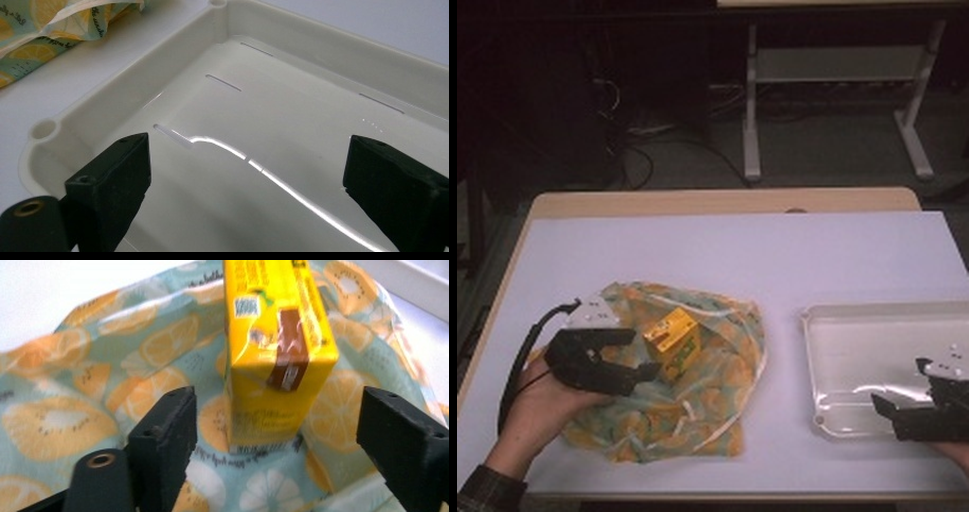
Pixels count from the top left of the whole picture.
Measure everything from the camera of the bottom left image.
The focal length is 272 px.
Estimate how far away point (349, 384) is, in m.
0.159
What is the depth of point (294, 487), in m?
0.178
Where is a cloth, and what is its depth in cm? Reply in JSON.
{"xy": [84, 394], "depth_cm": 16.7}
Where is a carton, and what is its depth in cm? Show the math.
Location: (277, 340)
Opposite edges: (229, 350), (336, 346)
Span in the image = sqrt((336 - 229)**2 + (350 - 346)**2) = 107 px
Actual span ~ 3.9 cm
Depth = focal length * actual span / span in the image = 272 * 3.9 / 107 = 9.9 cm
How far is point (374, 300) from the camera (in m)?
0.207
